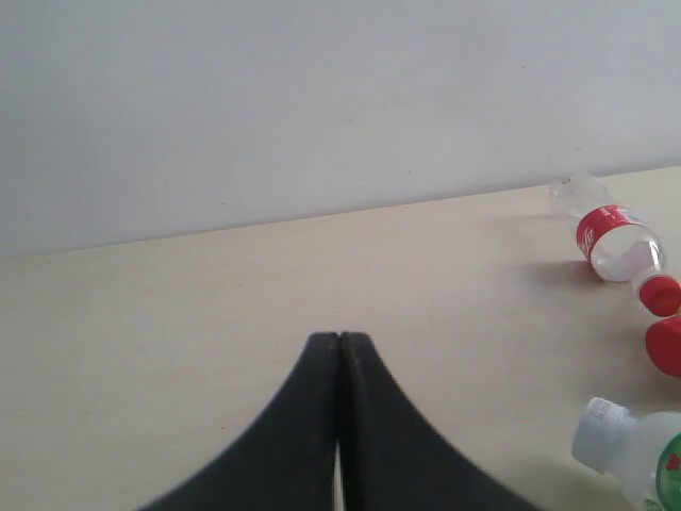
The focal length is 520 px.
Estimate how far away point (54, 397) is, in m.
0.43
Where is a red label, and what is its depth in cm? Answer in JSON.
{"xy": [603, 218], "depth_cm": 50.6}
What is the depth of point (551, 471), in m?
0.33
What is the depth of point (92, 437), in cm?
38.6
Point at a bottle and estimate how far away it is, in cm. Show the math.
Pixel: (623, 249)
Edges: (594, 267), (641, 220)
Size in pixels = √((641 - 594)² + (267 - 220)²) = 66 px
Actual size ≈ 5.9 cm
Depth = focal length × actual size / size in pixels = 520 × 5.9 / 66 = 46.5 cm
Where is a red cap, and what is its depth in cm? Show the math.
Pixel: (663, 335)
Edges: (663, 319), (663, 372)
Size in pixels = 372 - 319 = 53 px
Actual size ≈ 3.8 cm
Depth = focal length × actual size / size in pixels = 520 × 3.8 / 53 = 37.3 cm
